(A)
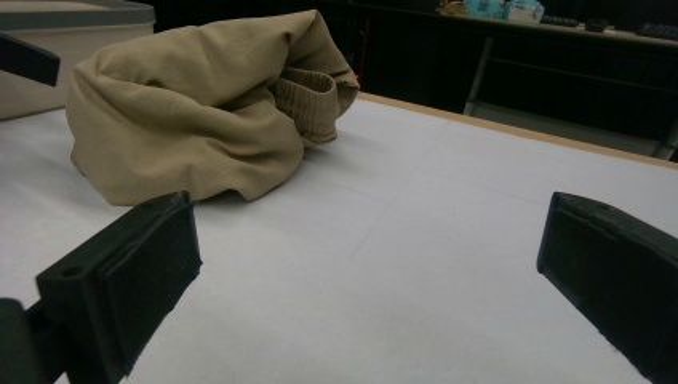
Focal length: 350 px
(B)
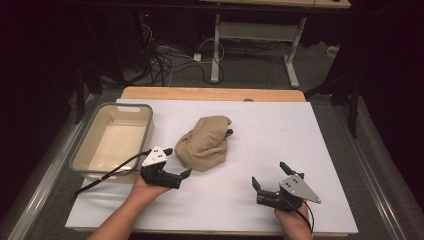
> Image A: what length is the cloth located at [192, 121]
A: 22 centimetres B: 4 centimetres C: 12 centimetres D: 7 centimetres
A
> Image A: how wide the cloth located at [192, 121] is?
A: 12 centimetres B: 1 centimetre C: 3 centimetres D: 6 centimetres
A
